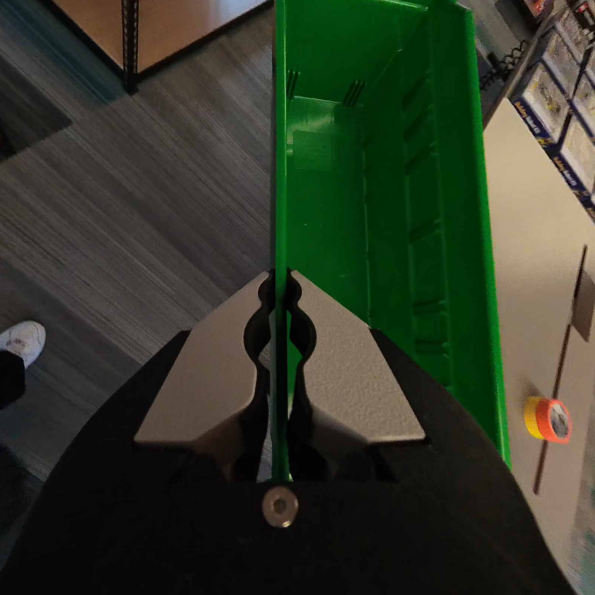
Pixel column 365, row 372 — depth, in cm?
~8.1 cm
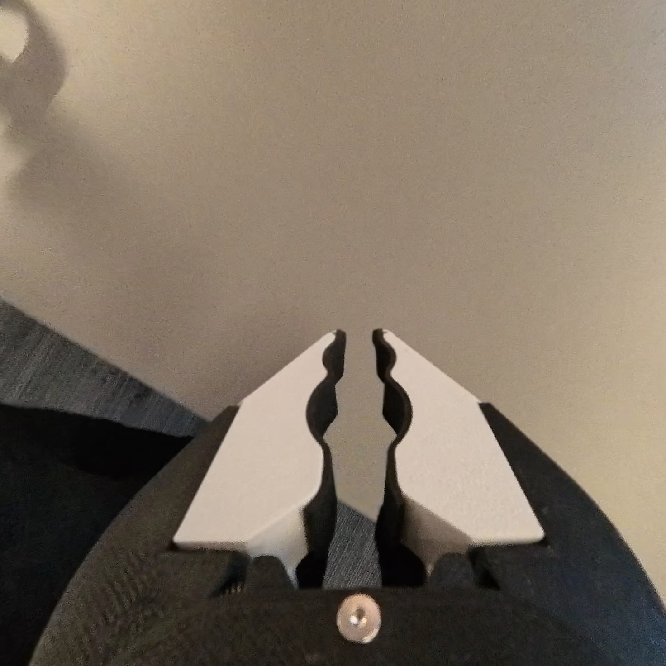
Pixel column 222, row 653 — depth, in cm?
~4.5 cm
